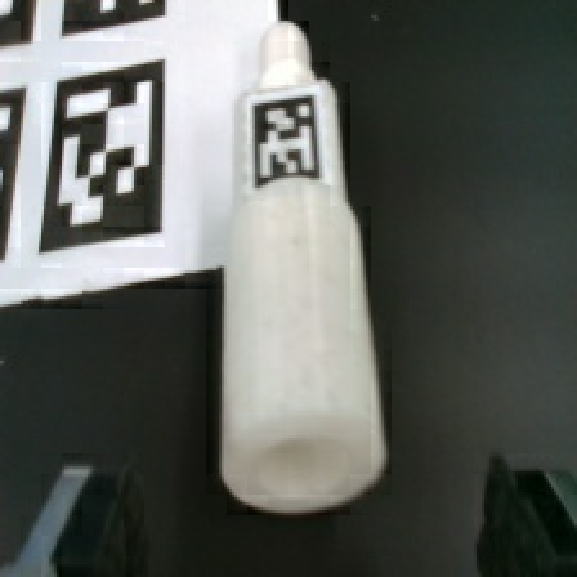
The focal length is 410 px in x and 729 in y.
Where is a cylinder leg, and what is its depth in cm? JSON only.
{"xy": [297, 310], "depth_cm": 9.9}
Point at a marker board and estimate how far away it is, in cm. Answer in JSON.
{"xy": [78, 155], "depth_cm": 16.8}
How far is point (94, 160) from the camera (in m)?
0.17
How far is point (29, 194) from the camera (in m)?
0.17
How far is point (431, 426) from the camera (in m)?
0.13
